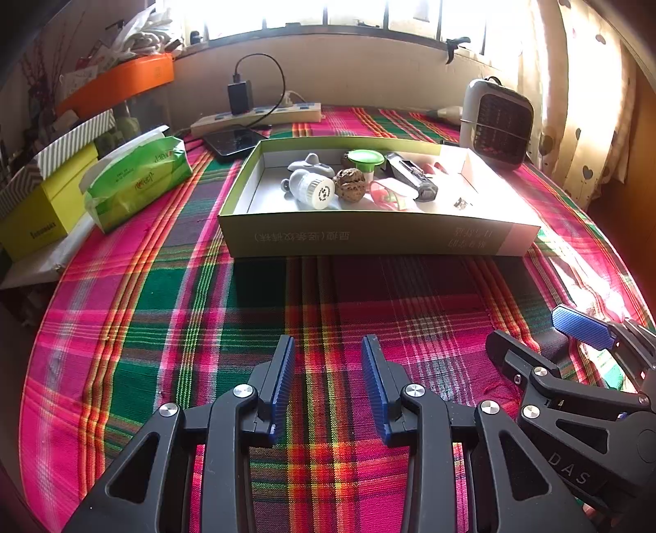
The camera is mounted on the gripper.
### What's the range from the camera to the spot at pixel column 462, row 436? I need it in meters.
Roughly 0.06 meters from the viewpoint.

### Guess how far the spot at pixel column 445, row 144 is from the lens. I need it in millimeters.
Somewhere near 334 millimeters.

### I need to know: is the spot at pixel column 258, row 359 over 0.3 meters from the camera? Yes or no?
no

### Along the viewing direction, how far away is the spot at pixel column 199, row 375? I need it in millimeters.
It's roughly 116 millimeters from the lens.

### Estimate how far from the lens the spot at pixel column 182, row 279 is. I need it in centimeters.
16 centimeters.

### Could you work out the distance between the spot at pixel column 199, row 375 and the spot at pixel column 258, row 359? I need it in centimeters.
They're about 4 centimeters apart.

